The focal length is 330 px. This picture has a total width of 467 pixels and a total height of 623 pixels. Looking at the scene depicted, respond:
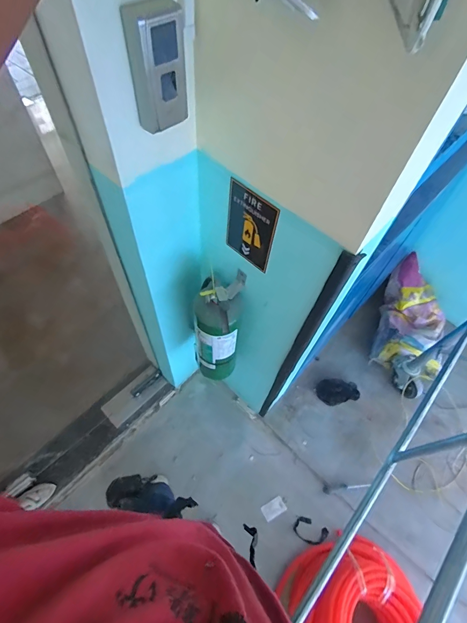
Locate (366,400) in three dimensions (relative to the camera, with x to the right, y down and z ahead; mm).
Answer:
(621, 416, 1528)

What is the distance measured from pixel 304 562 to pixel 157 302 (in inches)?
41.21

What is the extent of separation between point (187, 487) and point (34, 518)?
121.4 centimetres

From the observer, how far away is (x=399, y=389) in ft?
4.871

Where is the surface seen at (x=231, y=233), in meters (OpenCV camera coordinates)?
(-0.006, -0.178, 0.746)

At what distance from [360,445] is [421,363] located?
0.438 meters

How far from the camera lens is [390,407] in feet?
4.899

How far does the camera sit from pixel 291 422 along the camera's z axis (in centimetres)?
144.4

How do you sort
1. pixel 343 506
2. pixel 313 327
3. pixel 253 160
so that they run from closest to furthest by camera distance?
pixel 253 160, pixel 313 327, pixel 343 506

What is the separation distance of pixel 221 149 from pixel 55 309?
1442 mm

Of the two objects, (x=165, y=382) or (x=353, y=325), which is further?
(x=353, y=325)

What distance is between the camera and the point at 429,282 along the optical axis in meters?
1.741

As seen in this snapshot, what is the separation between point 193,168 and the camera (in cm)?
69.7

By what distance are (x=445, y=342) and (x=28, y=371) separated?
1.897m

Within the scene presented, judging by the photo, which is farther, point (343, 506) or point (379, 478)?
point (343, 506)

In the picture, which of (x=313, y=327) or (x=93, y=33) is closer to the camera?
(x=93, y=33)

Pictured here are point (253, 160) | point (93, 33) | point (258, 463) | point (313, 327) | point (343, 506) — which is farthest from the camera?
point (258, 463)

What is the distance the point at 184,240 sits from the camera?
0.853 metres

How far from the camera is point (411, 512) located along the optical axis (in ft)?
4.224

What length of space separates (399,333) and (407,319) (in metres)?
0.116

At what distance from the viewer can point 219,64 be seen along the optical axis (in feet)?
1.632

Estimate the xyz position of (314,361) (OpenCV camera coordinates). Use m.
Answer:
(0.396, 0.246, 1.602)

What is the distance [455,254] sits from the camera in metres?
1.662
